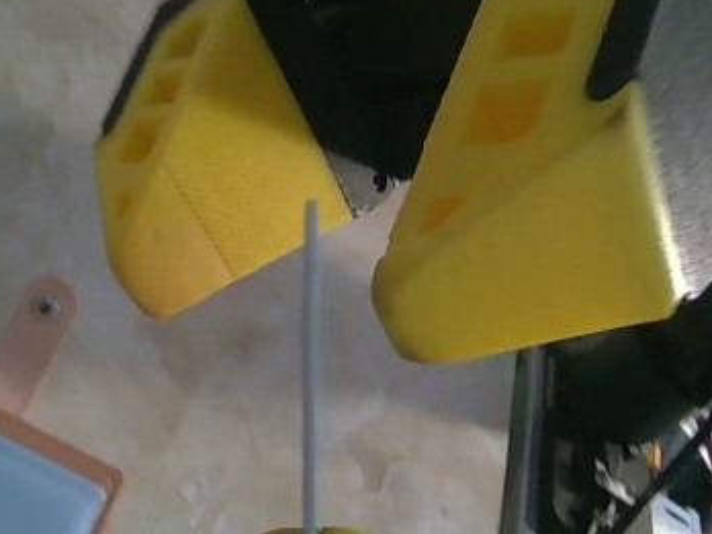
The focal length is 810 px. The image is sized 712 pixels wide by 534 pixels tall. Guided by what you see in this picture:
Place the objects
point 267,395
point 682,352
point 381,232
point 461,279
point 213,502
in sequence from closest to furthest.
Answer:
point 461,279 → point 213,502 → point 267,395 → point 682,352 → point 381,232

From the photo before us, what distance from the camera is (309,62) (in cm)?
16.9

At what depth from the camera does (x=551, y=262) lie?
100mm

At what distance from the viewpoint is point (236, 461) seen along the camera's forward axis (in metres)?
0.330

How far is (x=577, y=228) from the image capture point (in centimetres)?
9.8

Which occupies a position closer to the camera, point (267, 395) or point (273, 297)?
point (267, 395)

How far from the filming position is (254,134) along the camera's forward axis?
157 mm

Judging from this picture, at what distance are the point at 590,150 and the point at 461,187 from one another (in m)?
0.016

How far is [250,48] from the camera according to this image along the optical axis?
15.6 centimetres

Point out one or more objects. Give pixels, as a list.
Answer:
- card (309, 375)

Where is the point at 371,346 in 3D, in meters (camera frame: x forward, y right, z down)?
(0.419, 0.007, 0.041)

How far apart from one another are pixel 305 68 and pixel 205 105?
0.030 metres

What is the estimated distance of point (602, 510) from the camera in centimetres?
42.0

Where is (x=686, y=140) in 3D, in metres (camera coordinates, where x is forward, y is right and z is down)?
(0.104, 0.042, -0.016)

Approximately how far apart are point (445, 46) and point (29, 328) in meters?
0.220

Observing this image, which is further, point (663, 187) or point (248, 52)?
point (248, 52)

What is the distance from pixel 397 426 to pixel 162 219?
0.273 meters

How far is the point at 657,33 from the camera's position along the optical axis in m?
0.096
